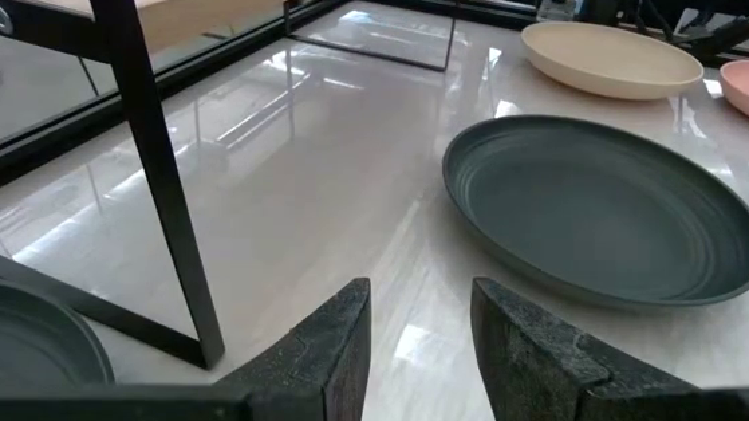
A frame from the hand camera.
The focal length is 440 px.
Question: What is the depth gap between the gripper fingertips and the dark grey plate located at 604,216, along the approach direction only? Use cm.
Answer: Something like 19.7 cm.

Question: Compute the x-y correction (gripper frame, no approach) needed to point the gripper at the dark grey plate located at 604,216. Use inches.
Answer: You'd move 5.8 in to the right and 1.7 in down.

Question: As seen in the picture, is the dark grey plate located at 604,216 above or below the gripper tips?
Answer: The dark grey plate located at 604,216 appears above the gripper tips in the picture.

